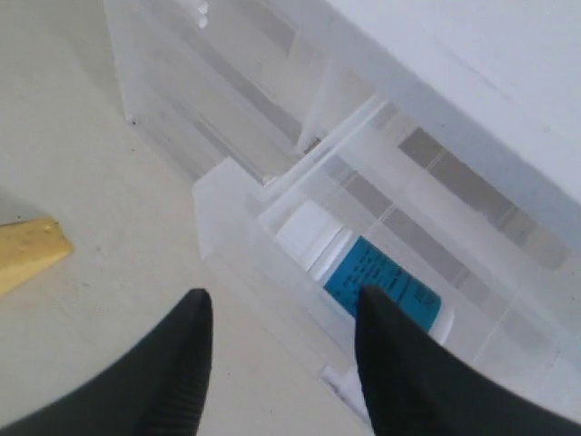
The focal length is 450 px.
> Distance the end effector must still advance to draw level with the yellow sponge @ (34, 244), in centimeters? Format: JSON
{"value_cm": 19.0}
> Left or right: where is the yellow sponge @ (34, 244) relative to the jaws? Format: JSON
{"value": "left"}
